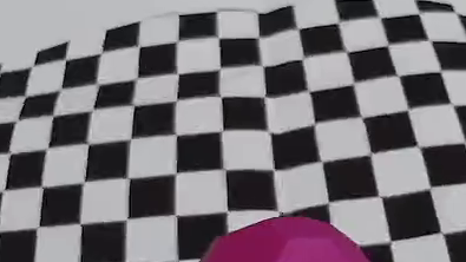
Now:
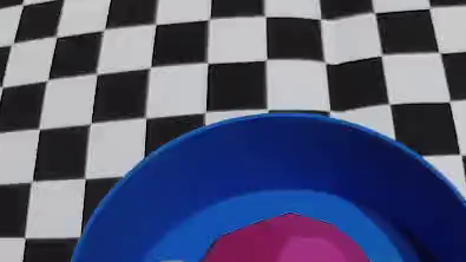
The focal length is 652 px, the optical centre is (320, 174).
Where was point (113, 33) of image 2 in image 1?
[91, 185]
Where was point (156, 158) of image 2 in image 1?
out of view
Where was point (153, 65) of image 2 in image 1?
[128, 217]
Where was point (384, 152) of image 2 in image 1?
out of view
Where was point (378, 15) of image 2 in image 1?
[323, 164]
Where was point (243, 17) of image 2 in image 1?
[204, 170]
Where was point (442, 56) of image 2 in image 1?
[381, 199]
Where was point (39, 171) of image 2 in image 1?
out of view
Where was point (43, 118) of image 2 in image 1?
out of view
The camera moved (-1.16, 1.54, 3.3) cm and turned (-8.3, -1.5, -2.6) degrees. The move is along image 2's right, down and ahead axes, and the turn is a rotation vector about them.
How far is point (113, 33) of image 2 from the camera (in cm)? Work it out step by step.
In image 1: (91, 185)
Lens distortion: too large to triangulate
Depth by eye: about 22.6 cm
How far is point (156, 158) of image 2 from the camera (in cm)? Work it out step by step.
In image 1: out of view, so can't triangulate
Depth by eye: about 15.4 cm
